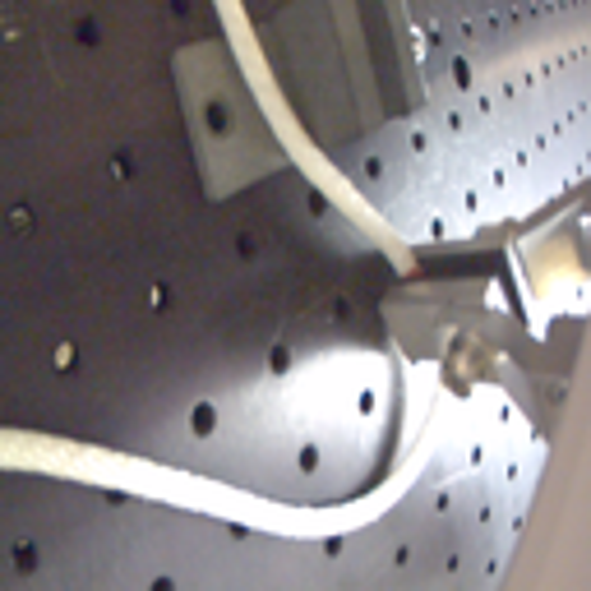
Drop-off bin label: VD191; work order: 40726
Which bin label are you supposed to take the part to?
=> The part should go to bin VD191.
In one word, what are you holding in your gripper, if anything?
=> Nothing
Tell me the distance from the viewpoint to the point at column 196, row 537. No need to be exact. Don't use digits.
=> Four inches.
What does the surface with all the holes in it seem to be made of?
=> It looks like it's made of metal.
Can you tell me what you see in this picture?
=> I see a dark, shiny surface dotted with holes, with pale cables running across it to some metal hardware on the right.
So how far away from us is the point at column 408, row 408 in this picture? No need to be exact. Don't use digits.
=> Six inches.
